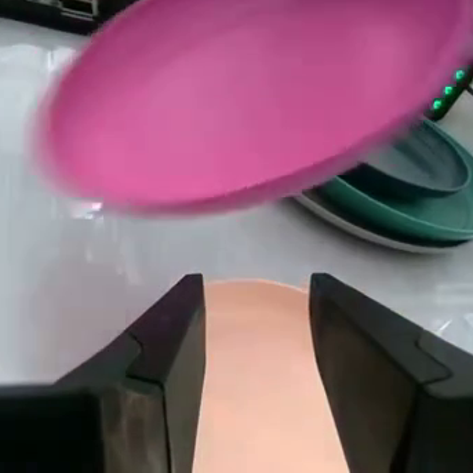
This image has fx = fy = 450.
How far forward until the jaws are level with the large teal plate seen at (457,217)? about 289 mm
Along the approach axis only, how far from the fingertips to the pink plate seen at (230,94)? about 121 mm
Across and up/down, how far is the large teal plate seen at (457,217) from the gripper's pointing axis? right: 214 mm, then down: 80 mm
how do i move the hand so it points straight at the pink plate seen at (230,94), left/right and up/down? left: 2 mm, then up: 40 mm
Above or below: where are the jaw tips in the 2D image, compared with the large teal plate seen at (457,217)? below
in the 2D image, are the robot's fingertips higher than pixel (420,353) yes
